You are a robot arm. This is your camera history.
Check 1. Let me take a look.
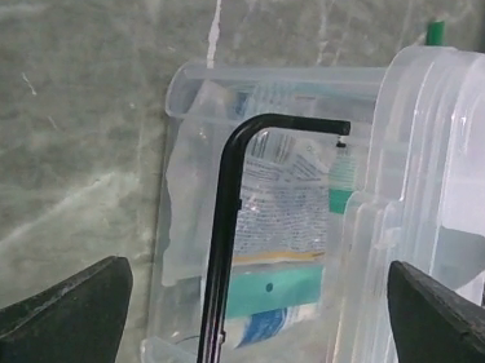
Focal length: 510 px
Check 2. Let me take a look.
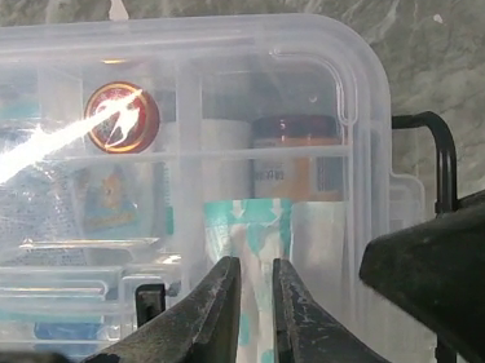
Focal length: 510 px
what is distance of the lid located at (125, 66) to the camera Roughly 16.0 cm.
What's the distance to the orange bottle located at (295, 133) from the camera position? Roughly 15.4 cm.
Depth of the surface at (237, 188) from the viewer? Roughly 15.7 cm.
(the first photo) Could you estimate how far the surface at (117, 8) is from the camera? Roughly 20.7 cm.
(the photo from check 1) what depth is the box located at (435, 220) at Roughly 14.9 cm.
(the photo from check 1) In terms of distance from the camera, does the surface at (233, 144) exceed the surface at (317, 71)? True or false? False.
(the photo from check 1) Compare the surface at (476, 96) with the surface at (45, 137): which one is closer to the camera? The surface at (476, 96).
